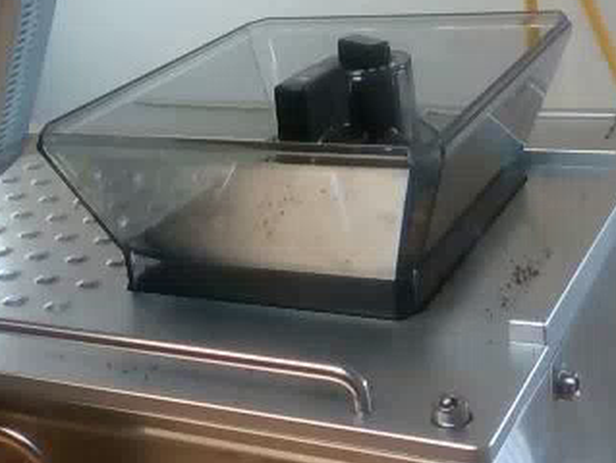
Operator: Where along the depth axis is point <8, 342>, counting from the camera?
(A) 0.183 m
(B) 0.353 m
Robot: B
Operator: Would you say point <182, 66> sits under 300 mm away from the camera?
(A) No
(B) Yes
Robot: A
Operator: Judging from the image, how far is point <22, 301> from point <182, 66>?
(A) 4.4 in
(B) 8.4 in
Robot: A
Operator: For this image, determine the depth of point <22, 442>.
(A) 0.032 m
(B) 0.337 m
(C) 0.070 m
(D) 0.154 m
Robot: B
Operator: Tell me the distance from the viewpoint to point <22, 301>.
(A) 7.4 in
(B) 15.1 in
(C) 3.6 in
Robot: B
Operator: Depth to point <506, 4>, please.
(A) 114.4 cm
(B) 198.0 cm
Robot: A
